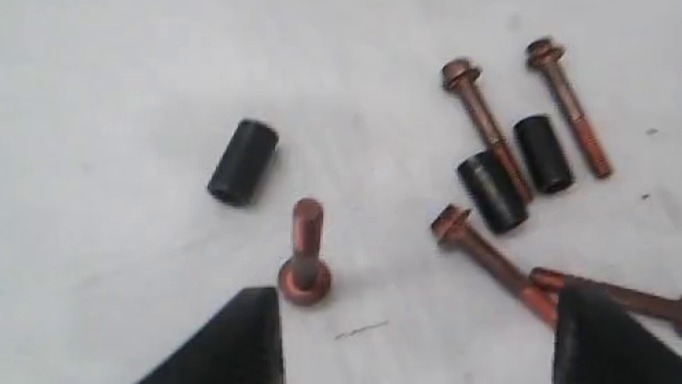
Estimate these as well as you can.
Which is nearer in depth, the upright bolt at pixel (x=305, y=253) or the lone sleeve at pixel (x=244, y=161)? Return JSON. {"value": "upright bolt"}
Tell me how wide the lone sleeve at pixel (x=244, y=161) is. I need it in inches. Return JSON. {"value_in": 0.7}
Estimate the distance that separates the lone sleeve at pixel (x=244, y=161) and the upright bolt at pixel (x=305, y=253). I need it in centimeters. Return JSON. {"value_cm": 5.8}
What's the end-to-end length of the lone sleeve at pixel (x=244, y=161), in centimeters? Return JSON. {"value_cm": 3.6}
